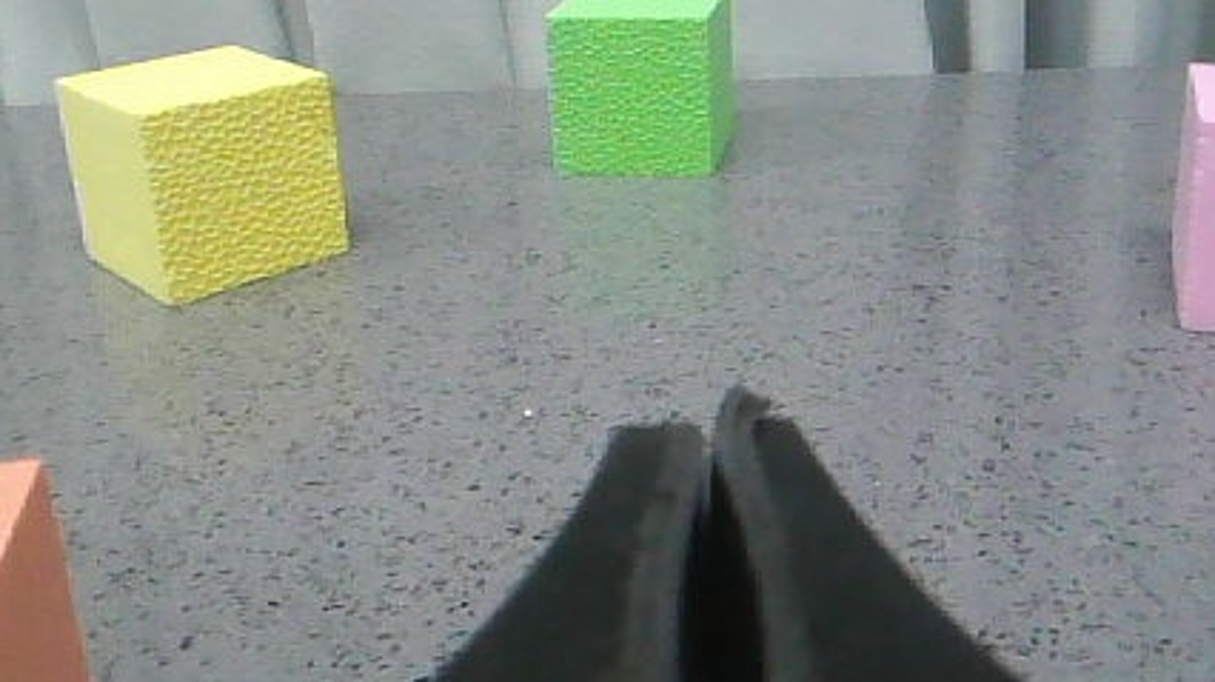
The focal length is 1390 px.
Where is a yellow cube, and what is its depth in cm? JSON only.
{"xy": [203, 152], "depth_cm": 41.2}
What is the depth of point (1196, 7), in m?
0.679
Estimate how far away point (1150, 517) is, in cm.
29.5
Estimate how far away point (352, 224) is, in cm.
47.8
